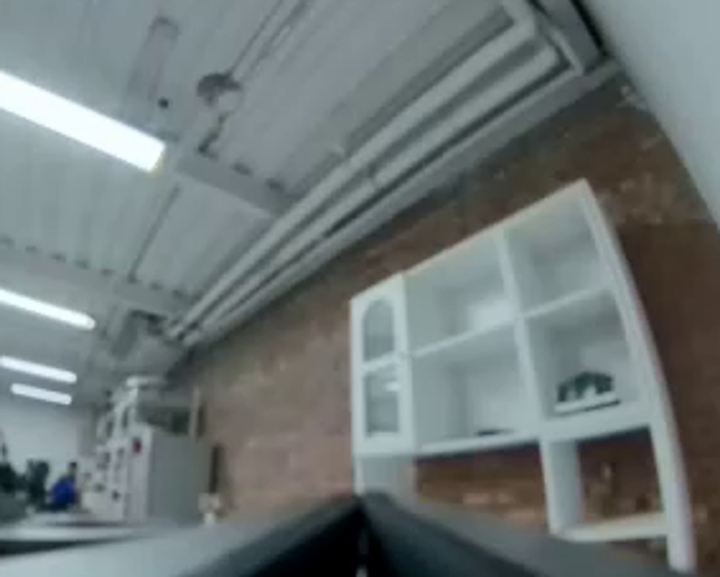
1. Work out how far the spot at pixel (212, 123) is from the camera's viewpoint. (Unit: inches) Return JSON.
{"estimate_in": 79.2}
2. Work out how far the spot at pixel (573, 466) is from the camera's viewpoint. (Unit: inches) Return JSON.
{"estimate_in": 36.6}
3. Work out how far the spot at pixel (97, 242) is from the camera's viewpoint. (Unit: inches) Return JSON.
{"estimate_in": 115.6}
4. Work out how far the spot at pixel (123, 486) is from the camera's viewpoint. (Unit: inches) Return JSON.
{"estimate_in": 108.4}
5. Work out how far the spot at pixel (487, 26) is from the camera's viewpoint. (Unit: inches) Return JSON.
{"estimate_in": 60.2}
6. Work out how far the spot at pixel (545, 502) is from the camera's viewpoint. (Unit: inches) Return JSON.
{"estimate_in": 41.6}
